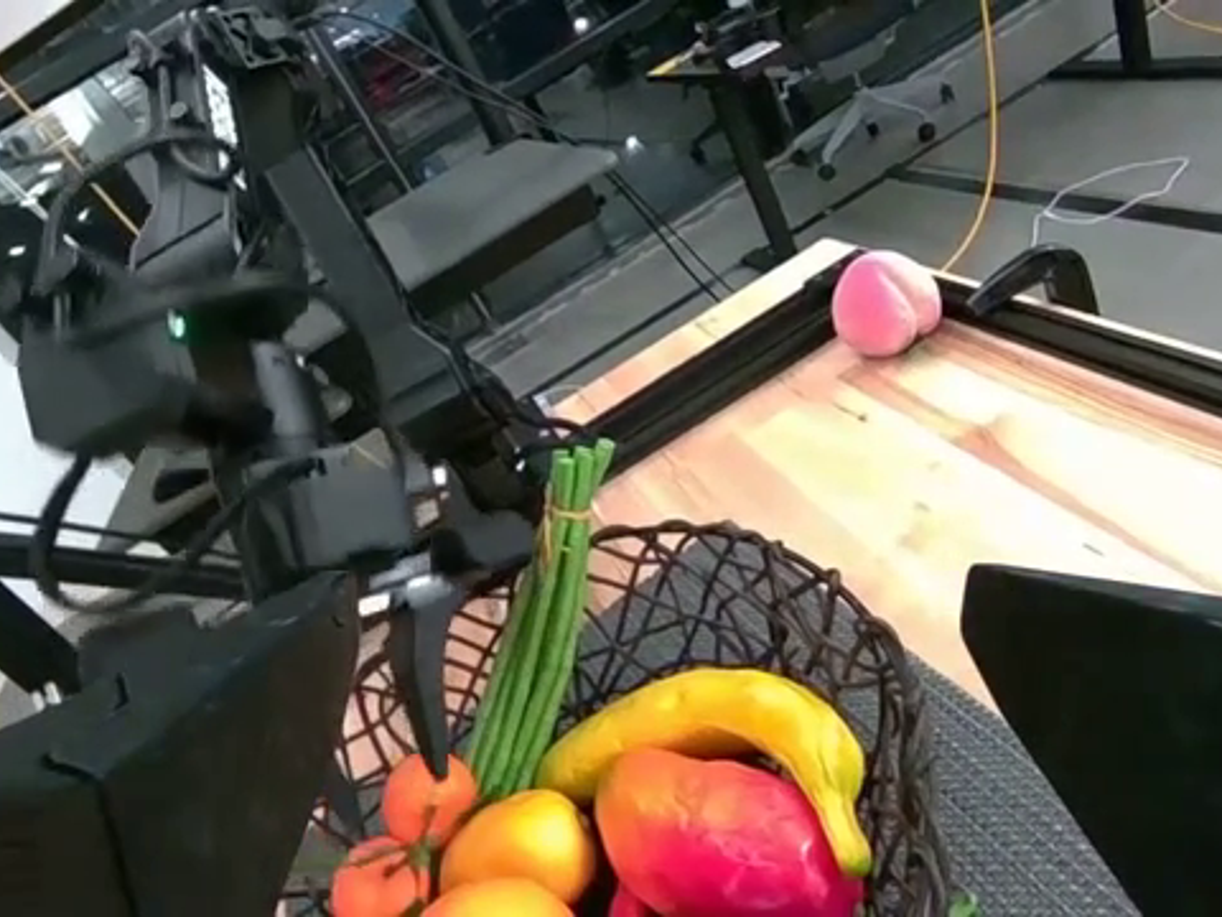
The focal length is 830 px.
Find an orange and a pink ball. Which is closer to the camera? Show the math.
Orange: pixel (525, 839), depth ≈ 35.7 cm
Pink ball: pixel (887, 294), depth ≈ 61.1 cm
Comparison: 35.7 < 61.1
Closer to the camera: orange
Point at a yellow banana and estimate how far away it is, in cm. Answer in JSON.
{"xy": [716, 711], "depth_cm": 35.5}
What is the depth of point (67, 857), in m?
0.055
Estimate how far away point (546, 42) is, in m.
3.385
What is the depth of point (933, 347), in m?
0.620
